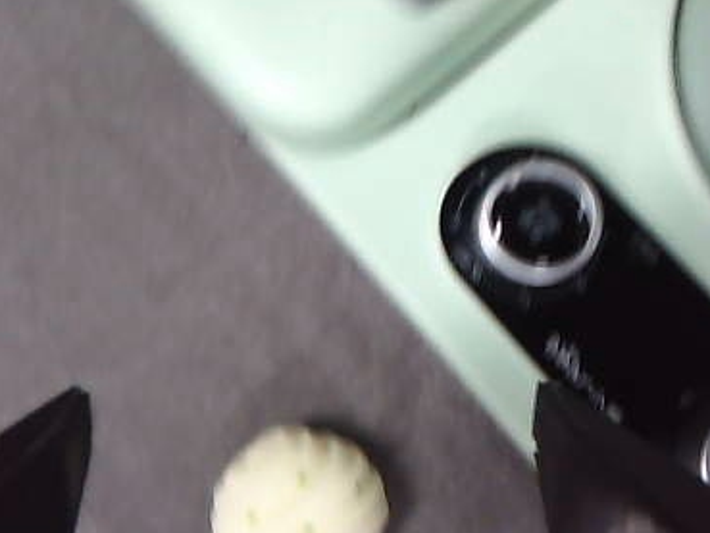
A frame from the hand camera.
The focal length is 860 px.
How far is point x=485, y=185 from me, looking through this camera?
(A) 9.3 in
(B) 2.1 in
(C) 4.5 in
(A) 9.3 in

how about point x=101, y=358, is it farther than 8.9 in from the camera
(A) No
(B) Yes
(B) Yes

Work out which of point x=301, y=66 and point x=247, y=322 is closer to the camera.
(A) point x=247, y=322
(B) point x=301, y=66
(B) point x=301, y=66

